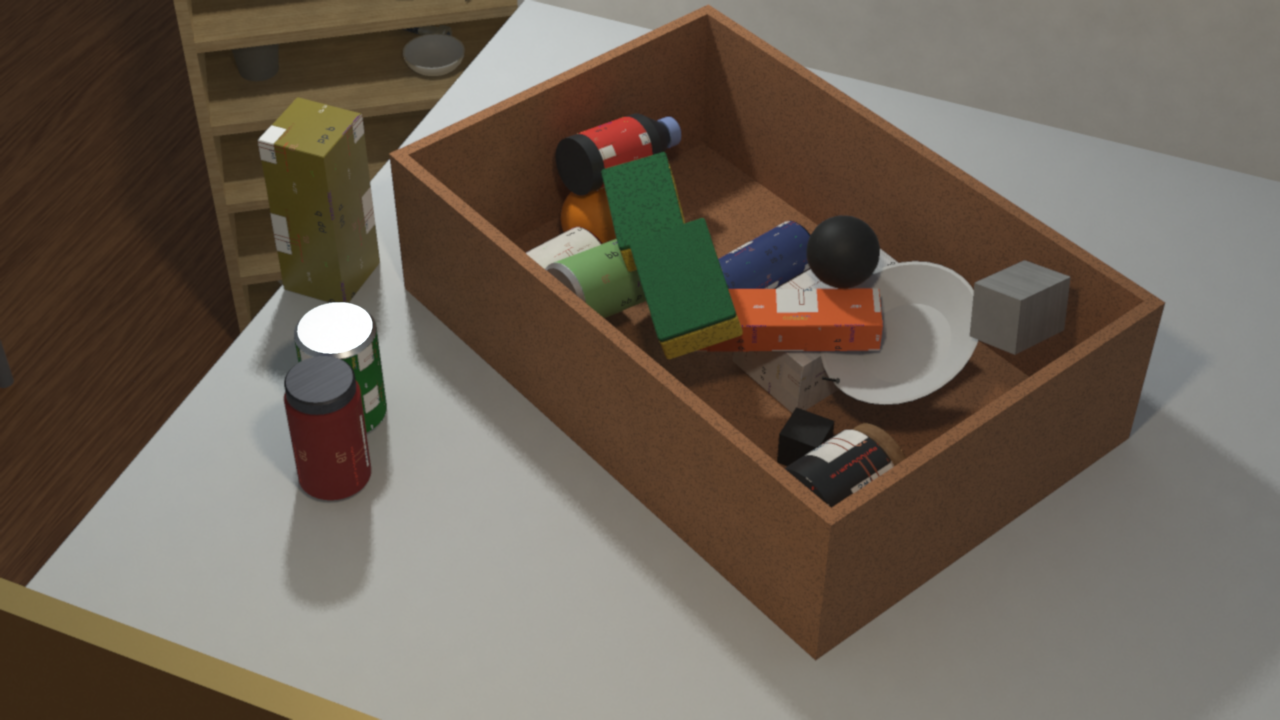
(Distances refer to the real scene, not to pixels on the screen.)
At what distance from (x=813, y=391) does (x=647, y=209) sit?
229mm

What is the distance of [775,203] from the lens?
1961 millimetres

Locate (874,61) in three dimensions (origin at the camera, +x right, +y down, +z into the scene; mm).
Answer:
(266, -339, 2103)

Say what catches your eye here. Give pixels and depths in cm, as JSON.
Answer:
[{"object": "block", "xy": [1019, 306], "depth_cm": 157.7}, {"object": "plate", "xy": [910, 335], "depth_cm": 169.1}]

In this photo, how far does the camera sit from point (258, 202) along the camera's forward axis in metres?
2.91

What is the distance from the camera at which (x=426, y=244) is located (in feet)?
5.83

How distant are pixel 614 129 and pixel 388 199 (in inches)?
11.18

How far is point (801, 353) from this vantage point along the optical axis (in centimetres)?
169.6

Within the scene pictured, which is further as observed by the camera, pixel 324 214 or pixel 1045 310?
pixel 324 214

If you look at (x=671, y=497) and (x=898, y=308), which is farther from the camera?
(x=898, y=308)

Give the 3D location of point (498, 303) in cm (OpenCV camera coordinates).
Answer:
(-13.0, -5.2, 170.8)

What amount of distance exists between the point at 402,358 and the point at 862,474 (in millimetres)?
480

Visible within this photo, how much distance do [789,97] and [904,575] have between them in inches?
21.72

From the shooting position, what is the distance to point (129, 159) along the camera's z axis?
3.50 meters

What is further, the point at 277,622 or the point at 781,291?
the point at 781,291

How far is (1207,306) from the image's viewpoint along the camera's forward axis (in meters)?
1.85

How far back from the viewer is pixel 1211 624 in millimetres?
1563

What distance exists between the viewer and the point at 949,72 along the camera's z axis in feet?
6.80
